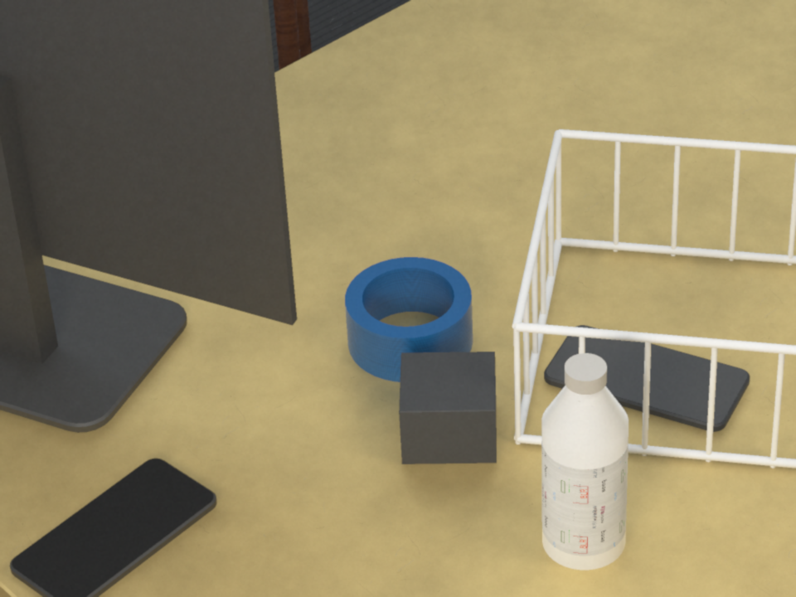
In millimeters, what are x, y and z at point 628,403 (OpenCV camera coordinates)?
(184, 84, 1892)

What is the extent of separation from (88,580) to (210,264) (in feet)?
0.855

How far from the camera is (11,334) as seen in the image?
6.393ft

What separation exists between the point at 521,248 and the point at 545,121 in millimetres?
191

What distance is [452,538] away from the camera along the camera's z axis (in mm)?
1793

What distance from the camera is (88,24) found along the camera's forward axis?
68.11 inches

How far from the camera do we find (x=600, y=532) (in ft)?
5.706

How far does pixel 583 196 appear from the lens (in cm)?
211.4

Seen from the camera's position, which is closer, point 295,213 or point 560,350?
point 560,350

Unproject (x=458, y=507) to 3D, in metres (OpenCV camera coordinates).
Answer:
(0.046, 0.161, 1.819)

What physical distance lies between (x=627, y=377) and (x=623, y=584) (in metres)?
0.222

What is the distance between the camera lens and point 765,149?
1954 mm

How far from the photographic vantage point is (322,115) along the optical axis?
2.229 metres

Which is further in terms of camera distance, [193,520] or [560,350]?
[560,350]

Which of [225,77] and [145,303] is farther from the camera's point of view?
[145,303]

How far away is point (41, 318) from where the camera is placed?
1.935 m

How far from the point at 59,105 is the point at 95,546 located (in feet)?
1.104
